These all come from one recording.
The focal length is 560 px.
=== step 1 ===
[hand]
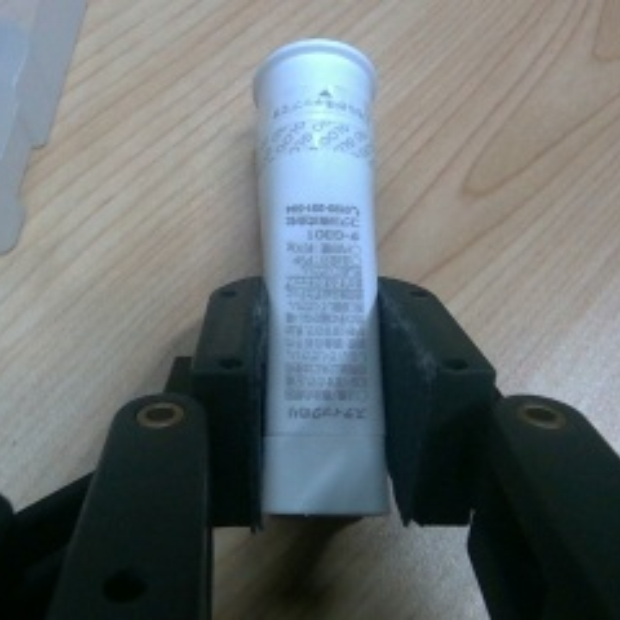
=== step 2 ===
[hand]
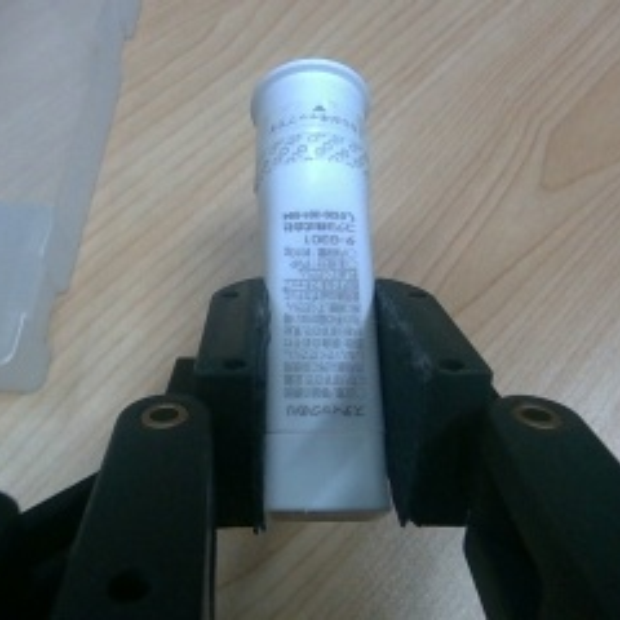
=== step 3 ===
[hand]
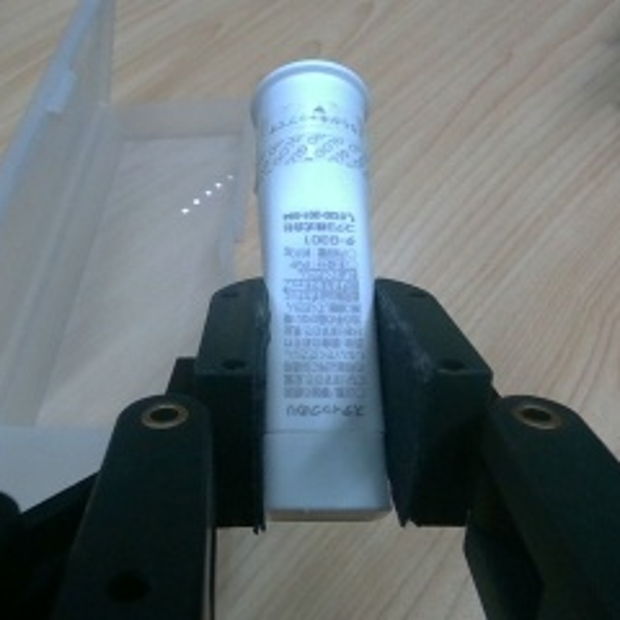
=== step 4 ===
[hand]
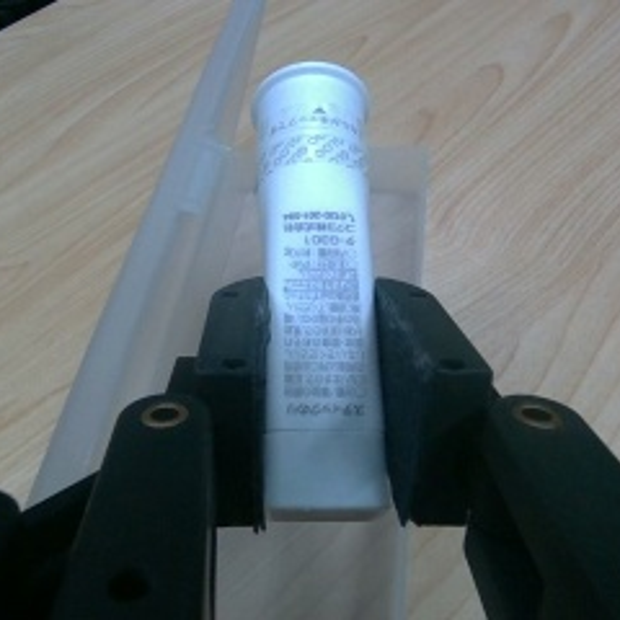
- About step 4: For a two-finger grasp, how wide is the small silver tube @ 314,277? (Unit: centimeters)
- 2 cm wide.
